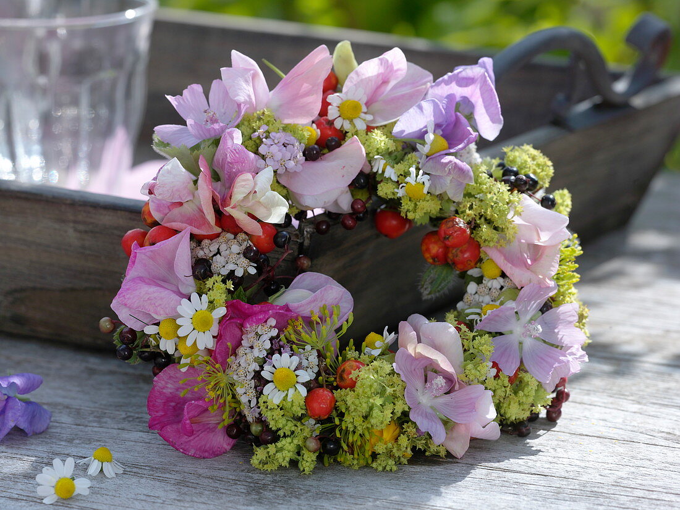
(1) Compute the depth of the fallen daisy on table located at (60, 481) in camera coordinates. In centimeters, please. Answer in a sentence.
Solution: From where the picture was taken, the fallen daisy on table located at (60, 481) is about 47.7cm away.
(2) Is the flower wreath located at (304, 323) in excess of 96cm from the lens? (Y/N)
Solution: N.
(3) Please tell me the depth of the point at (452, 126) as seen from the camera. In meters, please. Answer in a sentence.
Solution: The point at (452, 126) sits 0.533m from the camera.
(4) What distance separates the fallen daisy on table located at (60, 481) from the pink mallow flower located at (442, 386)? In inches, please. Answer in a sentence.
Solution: The vector from the fallen daisy on table located at (60, 481) to the pink mallow flower located at (442, 386) has a length of 6.6in.
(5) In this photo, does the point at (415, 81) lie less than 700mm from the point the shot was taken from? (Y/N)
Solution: Y.
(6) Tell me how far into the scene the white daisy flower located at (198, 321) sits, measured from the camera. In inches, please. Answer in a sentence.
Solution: Along the camera's viewing axis, the white daisy flower located at (198, 321) is 19.1in out.
